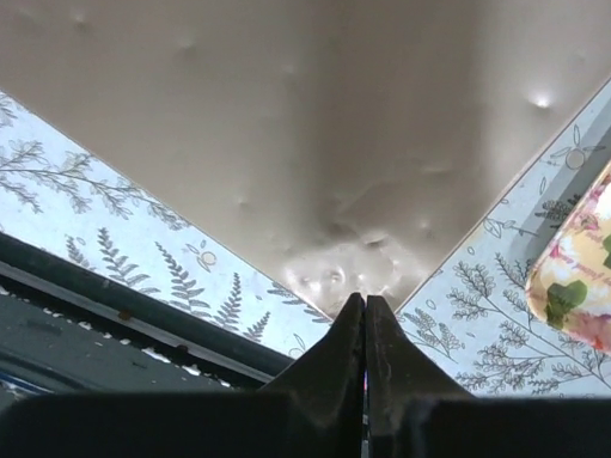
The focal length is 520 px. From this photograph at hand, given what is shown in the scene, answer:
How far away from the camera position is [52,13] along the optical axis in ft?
0.570

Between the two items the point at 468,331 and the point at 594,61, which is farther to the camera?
the point at 468,331

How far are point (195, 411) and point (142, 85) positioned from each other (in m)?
0.159

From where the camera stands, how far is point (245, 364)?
0.306 m

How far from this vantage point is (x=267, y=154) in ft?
0.573

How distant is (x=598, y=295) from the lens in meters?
0.246

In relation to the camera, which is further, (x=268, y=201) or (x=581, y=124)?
(x=581, y=124)

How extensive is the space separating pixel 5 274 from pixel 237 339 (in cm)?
13.1

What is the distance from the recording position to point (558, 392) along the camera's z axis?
27.8 centimetres

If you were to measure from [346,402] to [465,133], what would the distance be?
0.364ft

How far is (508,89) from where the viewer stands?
5.98 inches

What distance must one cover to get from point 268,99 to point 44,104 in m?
0.075

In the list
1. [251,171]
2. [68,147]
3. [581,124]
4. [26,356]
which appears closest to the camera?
[251,171]

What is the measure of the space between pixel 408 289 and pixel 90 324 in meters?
0.205

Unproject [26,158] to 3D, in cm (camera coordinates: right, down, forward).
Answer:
(-13.5, -3.4, 27.2)

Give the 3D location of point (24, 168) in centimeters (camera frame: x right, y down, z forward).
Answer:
(-13.7, -3.0, 27.4)

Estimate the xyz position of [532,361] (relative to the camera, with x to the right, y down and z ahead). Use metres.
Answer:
(0.126, 0.074, 0.272)

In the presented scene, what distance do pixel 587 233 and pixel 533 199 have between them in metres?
0.032

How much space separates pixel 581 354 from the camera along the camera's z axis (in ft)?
0.869

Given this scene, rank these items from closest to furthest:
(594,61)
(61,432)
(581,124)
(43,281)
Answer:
(61,432) → (594,61) → (581,124) → (43,281)

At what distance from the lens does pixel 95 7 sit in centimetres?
17.0

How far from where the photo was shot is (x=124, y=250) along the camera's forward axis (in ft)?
0.934

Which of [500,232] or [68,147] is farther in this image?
[68,147]
